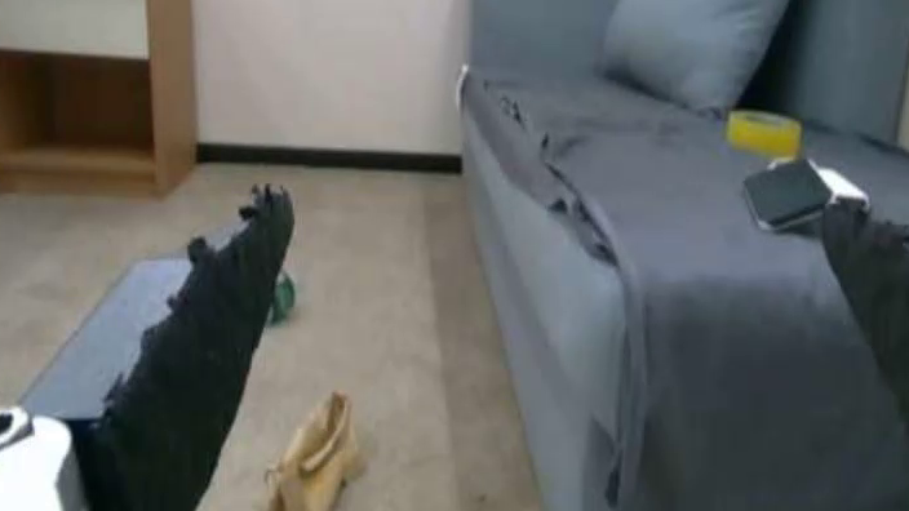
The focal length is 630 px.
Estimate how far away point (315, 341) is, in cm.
110.5
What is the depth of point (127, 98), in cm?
182.5
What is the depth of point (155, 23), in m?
1.586
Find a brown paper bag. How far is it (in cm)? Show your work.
Position in the image: (320, 461)
Opposite edges: (285, 453), (340, 488)
Size in pixels = sqrt((340 - 285)^2 + (488 - 453)^2) = 65 px
True size ≈ 7.5 cm
Depth = focal length * true size / size in pixels = 630 * 7.5 / 65 = 72.7 cm
